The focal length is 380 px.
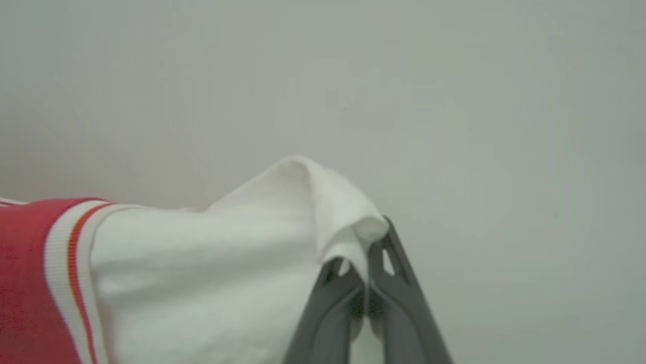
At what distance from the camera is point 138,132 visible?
14.04 inches

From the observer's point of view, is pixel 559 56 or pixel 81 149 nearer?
pixel 559 56

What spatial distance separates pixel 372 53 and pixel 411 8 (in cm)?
4.5

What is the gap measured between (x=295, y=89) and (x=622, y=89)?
0.868 ft

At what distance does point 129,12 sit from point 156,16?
0.93 inches

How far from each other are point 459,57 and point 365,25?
3.14 inches

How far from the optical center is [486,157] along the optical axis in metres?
0.307

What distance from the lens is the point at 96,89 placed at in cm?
35.5

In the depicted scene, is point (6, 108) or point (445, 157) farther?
point (6, 108)

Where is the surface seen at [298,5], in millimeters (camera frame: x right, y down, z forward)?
(-19, -142, 315)

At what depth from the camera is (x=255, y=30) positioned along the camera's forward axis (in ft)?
1.063

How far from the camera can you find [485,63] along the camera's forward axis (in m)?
0.296

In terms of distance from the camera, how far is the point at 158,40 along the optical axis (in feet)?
1.108

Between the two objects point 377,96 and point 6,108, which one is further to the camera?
point 6,108

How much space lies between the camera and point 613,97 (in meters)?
0.280

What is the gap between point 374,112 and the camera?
319 millimetres

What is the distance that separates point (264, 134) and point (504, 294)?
0.843 feet

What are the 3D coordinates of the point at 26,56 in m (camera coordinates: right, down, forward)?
(-0.261, -0.111, 0.357)

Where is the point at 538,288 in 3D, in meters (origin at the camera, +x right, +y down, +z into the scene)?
(0.190, 0.094, 0.310)

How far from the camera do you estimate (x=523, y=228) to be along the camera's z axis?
12.08 inches

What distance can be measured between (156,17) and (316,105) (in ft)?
0.496
